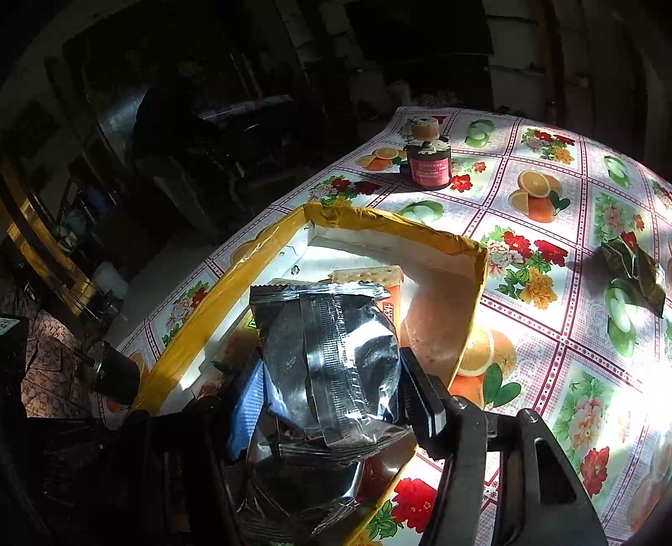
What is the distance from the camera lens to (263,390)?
0.097 metres

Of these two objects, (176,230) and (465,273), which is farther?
(176,230)

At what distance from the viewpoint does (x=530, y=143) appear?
258 mm

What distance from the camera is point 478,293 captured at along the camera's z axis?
14.6cm

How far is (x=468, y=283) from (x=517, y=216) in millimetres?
126

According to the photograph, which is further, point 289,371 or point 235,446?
point 289,371

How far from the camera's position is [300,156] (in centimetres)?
170.2

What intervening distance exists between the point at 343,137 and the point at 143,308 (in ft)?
6.758

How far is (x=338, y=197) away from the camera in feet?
1.087

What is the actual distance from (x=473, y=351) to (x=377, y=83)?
2.692 m

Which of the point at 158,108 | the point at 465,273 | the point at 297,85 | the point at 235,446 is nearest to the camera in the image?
the point at 235,446

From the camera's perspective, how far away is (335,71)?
1973 millimetres

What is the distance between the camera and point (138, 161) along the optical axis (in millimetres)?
1853

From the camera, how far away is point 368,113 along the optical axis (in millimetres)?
2027

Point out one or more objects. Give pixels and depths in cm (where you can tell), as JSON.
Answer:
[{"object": "red-labelled jar", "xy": [426, 162], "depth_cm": 26.8}, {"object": "small electric motor", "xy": [114, 370]}, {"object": "green-wrapped snack", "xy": [634, 269]}, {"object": "silver foil packet", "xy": [336, 349], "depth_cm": 10.2}]

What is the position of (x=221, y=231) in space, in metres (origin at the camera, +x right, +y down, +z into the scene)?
(-0.932, -0.440, 1.999)

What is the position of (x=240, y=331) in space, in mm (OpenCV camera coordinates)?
(-67, 35, 179)

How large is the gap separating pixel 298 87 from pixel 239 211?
67.46 inches
